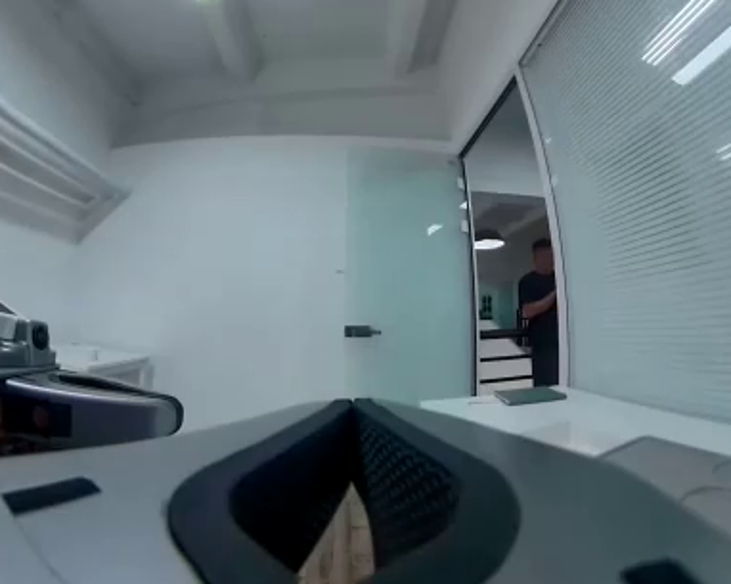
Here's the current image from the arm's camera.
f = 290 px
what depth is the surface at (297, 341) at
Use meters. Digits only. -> 1.85
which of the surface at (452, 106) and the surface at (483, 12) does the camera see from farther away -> surface at (452, 106)
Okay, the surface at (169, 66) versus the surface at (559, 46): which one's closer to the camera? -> surface at (559, 46)
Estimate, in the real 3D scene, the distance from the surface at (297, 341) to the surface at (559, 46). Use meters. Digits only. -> 2.10
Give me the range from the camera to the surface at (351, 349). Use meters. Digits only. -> 1.87
